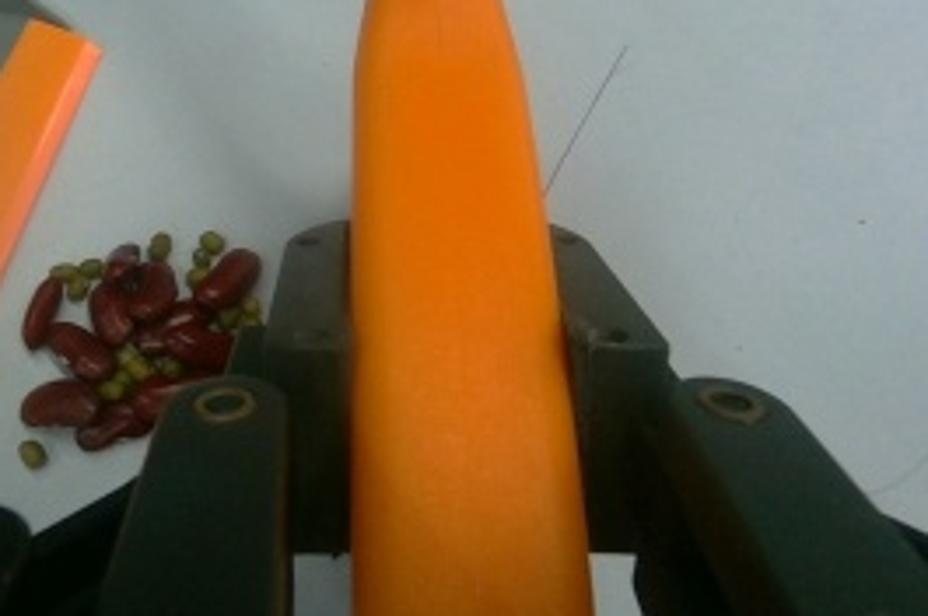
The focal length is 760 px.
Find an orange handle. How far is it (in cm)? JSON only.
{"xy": [471, 516], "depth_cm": 7.1}
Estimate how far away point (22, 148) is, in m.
0.161
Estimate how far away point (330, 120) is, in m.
0.174
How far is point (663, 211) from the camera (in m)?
0.169
